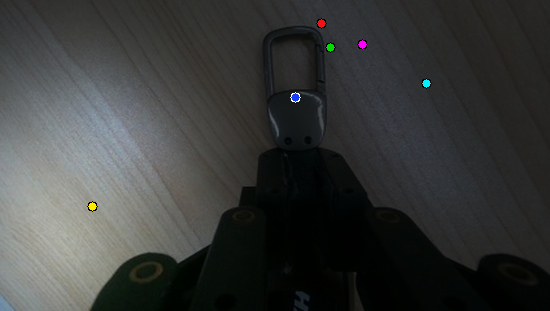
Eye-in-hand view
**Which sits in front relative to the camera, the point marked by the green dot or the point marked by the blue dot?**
The point marked by the blue dot

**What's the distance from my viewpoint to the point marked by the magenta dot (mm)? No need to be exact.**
About 102 millimeters

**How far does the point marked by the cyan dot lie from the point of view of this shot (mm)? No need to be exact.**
About 104 millimeters

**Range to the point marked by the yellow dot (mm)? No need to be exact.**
About 113 millimeters

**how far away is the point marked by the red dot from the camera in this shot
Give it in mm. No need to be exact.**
About 101 millimeters

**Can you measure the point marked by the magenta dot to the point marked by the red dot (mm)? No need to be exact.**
About 17 millimeters

